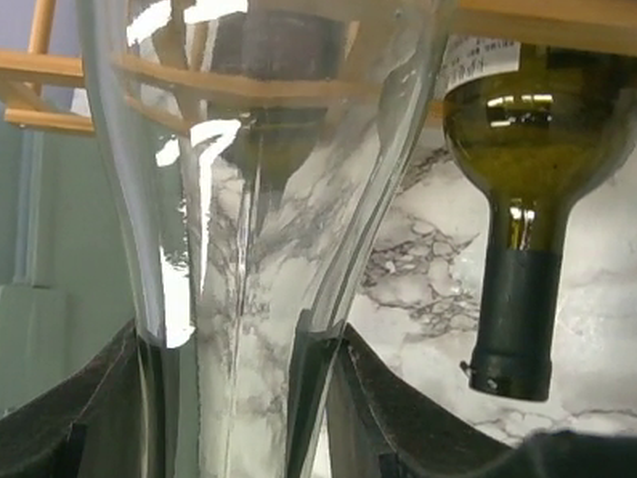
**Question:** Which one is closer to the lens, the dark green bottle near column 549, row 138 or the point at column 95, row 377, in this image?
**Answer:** point at column 95, row 377

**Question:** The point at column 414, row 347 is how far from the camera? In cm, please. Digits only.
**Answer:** 36.9

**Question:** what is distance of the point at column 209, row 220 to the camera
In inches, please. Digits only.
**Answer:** 4.5

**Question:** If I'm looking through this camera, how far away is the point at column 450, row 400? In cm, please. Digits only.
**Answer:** 35.0

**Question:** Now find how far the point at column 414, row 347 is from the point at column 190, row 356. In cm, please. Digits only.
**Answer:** 26.7

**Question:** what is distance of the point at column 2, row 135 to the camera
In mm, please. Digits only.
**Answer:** 481

